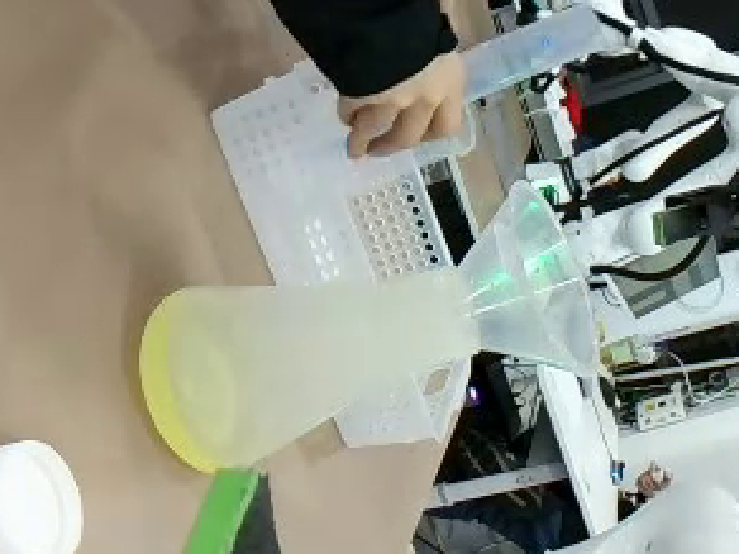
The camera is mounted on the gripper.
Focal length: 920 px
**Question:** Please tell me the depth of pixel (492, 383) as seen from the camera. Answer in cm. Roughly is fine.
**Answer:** The camera is 293 centimeters from pixel (492, 383).

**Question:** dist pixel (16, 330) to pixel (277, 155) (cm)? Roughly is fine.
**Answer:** Roughly 26 centimeters in a straight line.

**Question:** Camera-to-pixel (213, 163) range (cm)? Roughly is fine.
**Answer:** 61 centimeters from the camera.

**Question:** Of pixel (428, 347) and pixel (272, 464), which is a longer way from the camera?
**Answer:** The more distant is pixel (272, 464).

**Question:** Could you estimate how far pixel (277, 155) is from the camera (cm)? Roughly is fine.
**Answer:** 61 centimeters, roughly.

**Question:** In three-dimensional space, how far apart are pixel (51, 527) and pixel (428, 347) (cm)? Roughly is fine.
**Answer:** Best guess: 19 centimeters.

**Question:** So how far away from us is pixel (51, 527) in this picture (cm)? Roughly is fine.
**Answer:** It's about 36 centimeters away.

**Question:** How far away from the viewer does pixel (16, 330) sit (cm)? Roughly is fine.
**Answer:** Its depth is about 39 centimeters.

